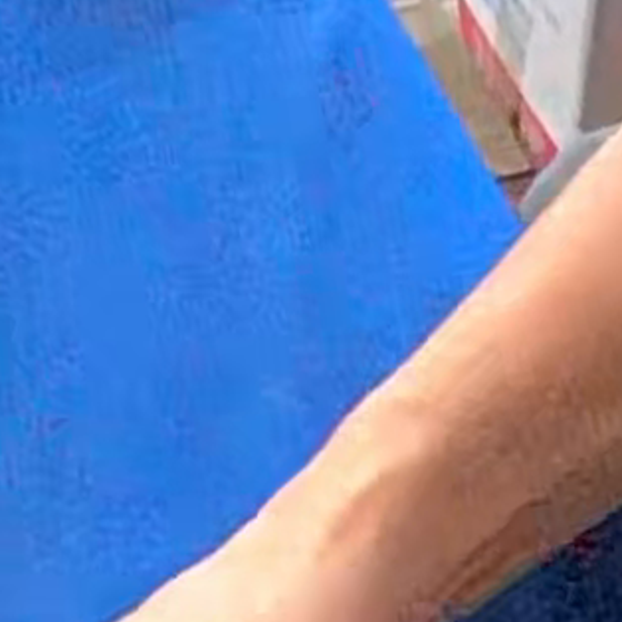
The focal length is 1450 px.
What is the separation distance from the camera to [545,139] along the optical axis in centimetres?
125.9

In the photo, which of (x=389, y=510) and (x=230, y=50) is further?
(x=230, y=50)

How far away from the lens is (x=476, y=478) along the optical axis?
1.084 ft

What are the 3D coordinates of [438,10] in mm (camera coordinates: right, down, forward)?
(134, -316, 1527)

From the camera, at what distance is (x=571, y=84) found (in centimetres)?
122.9

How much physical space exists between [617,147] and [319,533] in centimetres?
14.1

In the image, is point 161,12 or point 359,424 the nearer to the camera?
point 359,424

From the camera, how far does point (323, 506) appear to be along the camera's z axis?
0.31m

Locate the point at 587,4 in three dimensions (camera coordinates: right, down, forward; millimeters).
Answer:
(223, -247, 1176)

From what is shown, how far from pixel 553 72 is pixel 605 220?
90.0 cm

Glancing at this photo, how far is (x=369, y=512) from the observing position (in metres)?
0.31

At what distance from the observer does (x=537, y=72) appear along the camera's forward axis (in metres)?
1.25

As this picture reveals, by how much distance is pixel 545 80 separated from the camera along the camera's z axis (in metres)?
1.25

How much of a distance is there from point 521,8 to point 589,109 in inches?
5.41

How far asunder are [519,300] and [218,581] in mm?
105

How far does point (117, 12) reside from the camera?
0.61m

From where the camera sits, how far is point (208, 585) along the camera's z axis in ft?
1.00

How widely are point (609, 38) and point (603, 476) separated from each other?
840 millimetres

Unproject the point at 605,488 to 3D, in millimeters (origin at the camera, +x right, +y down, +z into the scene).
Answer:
(72, 43, 364)

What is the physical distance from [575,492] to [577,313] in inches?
1.70
